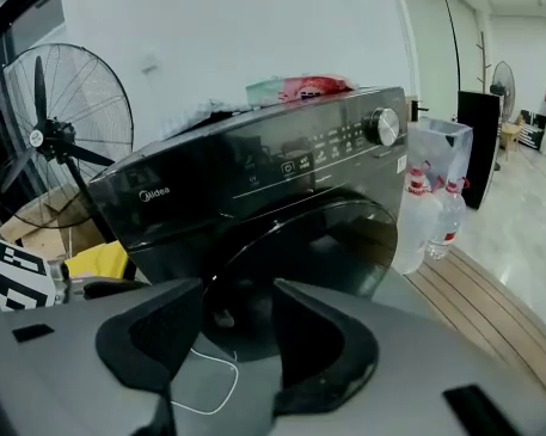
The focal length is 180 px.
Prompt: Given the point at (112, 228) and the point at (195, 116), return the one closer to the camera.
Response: The point at (112, 228).

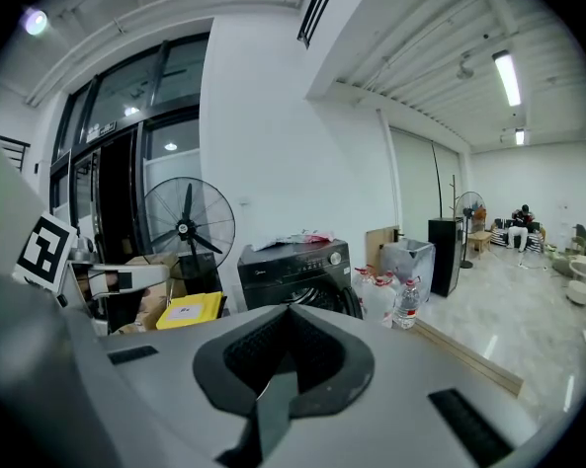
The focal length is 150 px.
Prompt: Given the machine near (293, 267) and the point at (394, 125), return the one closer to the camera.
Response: The machine near (293, 267).

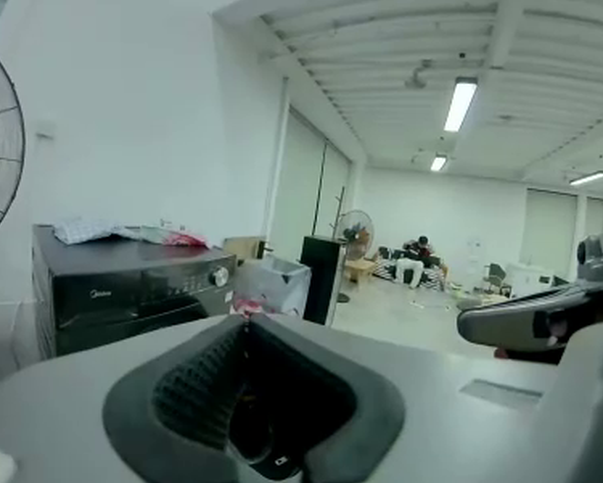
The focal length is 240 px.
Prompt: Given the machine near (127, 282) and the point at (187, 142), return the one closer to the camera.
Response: The machine near (127, 282).

